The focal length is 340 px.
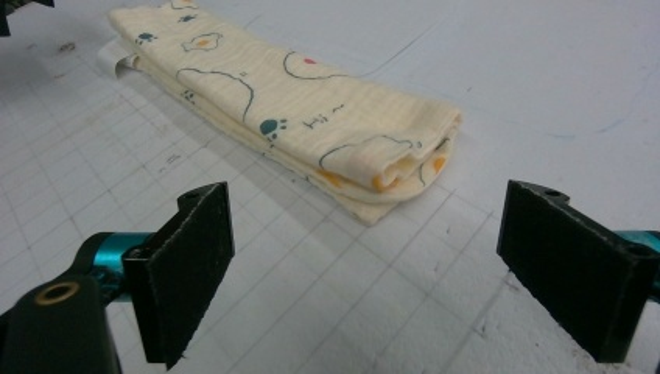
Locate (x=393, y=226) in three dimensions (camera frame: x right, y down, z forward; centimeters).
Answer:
(2.9, 1.8, 15.6)

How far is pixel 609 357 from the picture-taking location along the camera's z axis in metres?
0.066

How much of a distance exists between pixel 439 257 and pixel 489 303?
0.98 inches

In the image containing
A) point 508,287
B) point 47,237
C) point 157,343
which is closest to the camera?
point 157,343

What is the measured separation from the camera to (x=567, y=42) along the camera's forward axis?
0.701 feet

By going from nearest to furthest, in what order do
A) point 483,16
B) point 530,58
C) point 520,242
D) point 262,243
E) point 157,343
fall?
point 157,343 → point 520,242 → point 262,243 → point 530,58 → point 483,16

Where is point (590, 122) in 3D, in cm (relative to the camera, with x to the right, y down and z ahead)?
(13.4, -3.3, 17.3)

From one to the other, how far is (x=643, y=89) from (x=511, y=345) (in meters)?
0.162

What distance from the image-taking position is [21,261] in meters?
0.180

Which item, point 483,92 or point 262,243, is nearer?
point 262,243

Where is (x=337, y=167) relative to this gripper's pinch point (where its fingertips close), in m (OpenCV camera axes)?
(-0.006, -0.015, 0.036)

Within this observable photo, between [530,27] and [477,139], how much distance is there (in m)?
0.115

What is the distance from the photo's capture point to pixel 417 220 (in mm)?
156

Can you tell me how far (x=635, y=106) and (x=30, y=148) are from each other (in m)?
0.379

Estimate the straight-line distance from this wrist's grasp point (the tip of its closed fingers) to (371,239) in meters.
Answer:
0.046

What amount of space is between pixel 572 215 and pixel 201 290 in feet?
0.284

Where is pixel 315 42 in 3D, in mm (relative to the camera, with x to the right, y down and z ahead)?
(-11, -111, 262)

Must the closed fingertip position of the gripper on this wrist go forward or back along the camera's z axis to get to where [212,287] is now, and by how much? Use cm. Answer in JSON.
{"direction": "back", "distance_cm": 2.5}

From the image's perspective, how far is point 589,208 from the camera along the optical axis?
0.145m

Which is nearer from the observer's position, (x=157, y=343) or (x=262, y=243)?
(x=157, y=343)

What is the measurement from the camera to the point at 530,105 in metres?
0.187

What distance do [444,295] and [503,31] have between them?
0.193 metres

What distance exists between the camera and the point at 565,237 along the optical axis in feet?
0.243

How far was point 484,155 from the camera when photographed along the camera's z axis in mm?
172

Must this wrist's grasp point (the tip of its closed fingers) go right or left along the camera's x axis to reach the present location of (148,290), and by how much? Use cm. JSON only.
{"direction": "left", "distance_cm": 4.3}

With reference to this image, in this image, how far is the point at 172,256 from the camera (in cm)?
7.0

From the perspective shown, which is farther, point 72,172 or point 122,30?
point 122,30
